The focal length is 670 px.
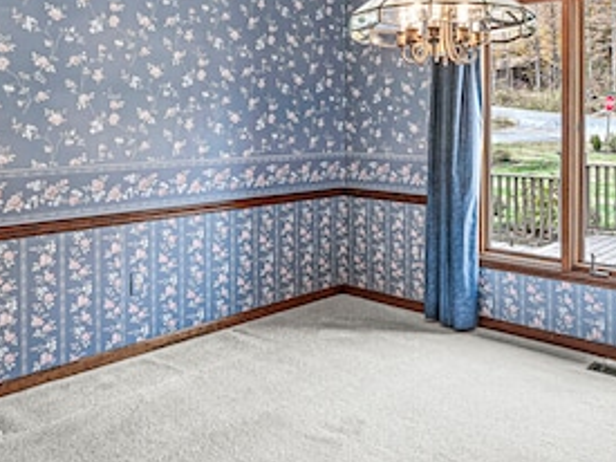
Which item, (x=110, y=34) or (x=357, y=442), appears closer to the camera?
(x=357, y=442)

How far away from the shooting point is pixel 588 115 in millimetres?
3851

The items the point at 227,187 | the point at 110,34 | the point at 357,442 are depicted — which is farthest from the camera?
the point at 227,187

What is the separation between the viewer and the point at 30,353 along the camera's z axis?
12.3 ft

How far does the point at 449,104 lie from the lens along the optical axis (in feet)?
14.0

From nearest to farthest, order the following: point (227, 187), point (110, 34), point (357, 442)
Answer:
point (357, 442) → point (110, 34) → point (227, 187)

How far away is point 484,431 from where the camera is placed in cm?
302

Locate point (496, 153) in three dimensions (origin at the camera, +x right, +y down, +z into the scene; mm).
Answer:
(1295, -530, 4431)

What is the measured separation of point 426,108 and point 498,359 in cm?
175

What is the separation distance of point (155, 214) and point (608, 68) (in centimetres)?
283

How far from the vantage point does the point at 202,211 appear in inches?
173

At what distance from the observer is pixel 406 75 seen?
4.65 metres

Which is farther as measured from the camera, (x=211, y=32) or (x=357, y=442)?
(x=211, y=32)

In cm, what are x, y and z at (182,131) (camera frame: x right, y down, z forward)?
(-76, -63, 422)

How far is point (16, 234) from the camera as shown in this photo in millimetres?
3619

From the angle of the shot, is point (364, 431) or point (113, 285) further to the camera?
point (113, 285)

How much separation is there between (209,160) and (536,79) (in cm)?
217

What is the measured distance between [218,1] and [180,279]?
5.79 feet

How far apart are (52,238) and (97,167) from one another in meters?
0.44

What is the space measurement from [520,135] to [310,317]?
189 cm

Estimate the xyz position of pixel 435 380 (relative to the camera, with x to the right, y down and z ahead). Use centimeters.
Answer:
(69, 77, 362)

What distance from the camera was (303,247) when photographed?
502cm

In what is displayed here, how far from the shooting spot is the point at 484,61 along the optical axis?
4231mm
